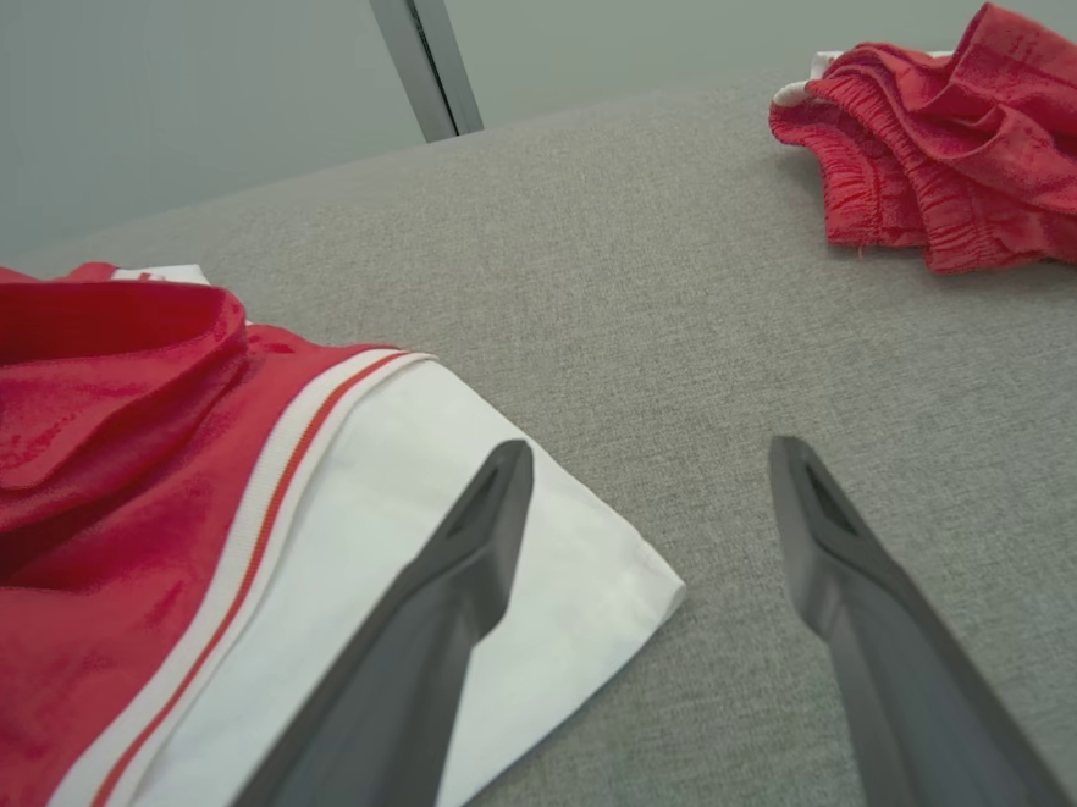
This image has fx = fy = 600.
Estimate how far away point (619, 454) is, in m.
0.181
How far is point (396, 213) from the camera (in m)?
0.309
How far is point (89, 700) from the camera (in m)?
0.143
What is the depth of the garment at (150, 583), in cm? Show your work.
Actual size: about 14.6 cm
Edges: (150, 278), (150, 803)
Size in pixels = 803 - 278 = 525 px
Distance = focal length * actual size / size in pixels = 600 * 14.6 / 525 = 16.7 cm
